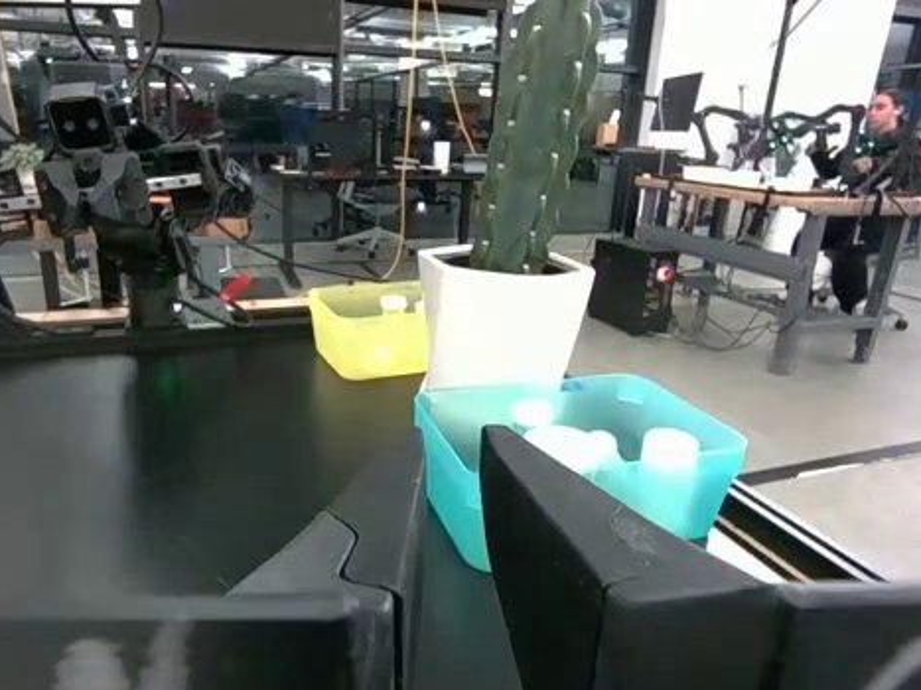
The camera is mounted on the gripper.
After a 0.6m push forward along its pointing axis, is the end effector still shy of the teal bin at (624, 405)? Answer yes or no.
no
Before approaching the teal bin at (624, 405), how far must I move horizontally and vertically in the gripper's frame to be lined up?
right 152mm; down 148mm
